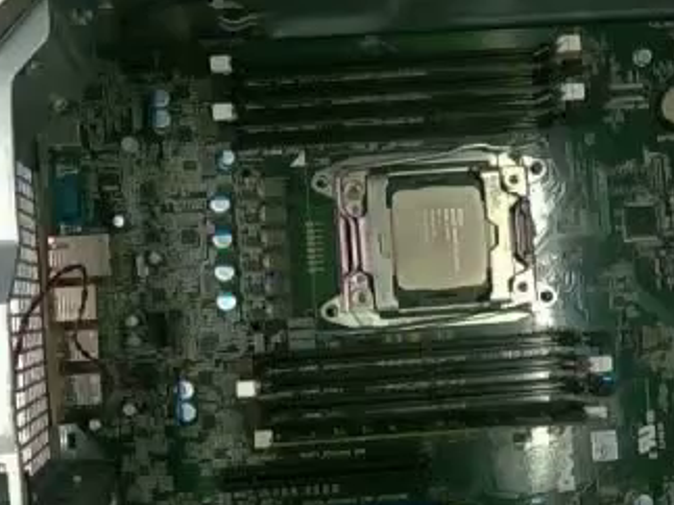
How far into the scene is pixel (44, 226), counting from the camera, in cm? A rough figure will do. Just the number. 31
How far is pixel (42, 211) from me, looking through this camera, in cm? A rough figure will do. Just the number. 31
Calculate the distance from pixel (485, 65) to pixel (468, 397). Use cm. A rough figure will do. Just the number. 14
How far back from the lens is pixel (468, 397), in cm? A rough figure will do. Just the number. 36
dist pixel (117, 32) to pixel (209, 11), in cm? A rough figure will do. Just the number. 4
